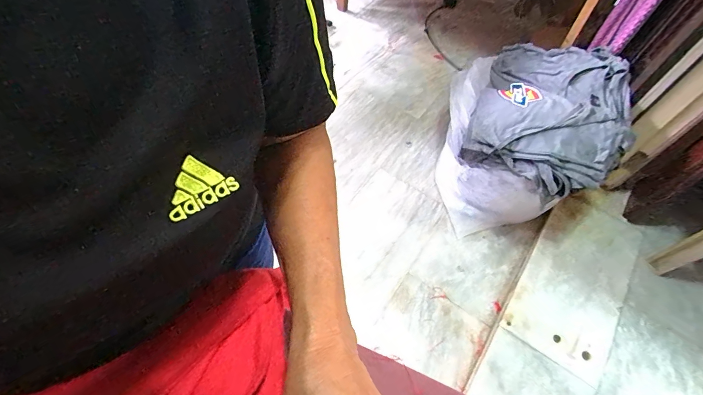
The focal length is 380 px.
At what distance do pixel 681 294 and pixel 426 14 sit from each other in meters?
1.593

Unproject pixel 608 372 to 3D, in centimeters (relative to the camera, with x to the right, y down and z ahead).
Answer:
(71.3, 48.5, 106.0)

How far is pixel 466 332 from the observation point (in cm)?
117.8

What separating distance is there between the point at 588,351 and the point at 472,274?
391mm

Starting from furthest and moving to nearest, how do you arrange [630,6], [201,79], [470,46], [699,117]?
[470,46]
[630,6]
[699,117]
[201,79]

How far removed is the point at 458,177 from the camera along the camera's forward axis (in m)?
1.340

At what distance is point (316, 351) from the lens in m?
0.229

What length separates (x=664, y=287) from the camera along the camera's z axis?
1259 millimetres

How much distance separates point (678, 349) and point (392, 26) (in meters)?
1.710

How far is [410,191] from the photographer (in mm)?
1423

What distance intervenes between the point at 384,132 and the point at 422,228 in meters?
0.461

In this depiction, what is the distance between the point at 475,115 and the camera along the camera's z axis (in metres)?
1.188

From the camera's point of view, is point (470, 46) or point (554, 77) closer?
point (554, 77)

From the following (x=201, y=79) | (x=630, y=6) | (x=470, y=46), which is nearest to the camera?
(x=201, y=79)

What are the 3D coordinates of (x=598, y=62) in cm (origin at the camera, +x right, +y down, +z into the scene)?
(77.4, -42.4, 120.0)

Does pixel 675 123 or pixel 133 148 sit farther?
pixel 675 123

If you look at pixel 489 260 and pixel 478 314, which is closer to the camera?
pixel 478 314

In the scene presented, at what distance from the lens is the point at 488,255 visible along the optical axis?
1336 mm

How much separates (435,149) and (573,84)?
1.610 ft

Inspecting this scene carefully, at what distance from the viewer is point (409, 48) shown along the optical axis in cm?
184.0

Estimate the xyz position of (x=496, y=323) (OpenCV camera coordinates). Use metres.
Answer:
(0.439, 0.382, 1.158)

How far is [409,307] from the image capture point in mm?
1207

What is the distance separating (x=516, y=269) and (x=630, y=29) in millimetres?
835
